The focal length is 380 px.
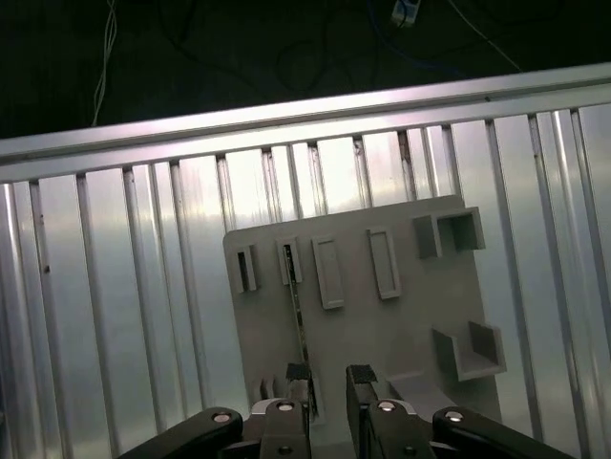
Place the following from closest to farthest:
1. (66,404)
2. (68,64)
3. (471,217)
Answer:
(471,217)
(66,404)
(68,64)

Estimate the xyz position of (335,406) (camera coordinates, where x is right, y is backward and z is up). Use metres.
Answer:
(0.026, -0.312, -0.142)

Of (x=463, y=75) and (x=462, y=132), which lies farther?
(x=463, y=75)

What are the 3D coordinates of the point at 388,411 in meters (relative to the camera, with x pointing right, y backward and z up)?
(0.025, -0.112, -0.052)

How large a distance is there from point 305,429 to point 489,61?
1.356 meters

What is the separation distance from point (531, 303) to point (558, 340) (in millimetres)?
40

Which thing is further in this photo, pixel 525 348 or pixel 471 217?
pixel 525 348

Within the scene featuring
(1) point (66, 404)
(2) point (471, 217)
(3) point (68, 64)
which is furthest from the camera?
(3) point (68, 64)

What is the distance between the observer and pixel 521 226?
33.1 cm

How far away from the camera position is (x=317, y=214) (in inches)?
12.76

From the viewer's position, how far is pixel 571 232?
13.07 inches

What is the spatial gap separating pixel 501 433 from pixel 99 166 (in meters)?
0.334

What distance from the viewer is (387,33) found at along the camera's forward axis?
1158 mm

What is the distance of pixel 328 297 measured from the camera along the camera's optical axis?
0.305 meters

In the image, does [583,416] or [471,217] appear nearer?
[471,217]

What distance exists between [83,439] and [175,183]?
0.226 metres

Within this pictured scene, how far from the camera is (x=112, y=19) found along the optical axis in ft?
3.737

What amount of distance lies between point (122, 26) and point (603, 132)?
1269 mm

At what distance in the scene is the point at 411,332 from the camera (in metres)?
0.315

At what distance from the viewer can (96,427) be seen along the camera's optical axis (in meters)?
0.311

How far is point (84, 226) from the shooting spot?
31.9cm

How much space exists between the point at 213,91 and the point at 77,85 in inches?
16.07

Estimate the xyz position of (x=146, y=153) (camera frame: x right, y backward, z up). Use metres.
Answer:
(-0.134, -0.321, 0.069)
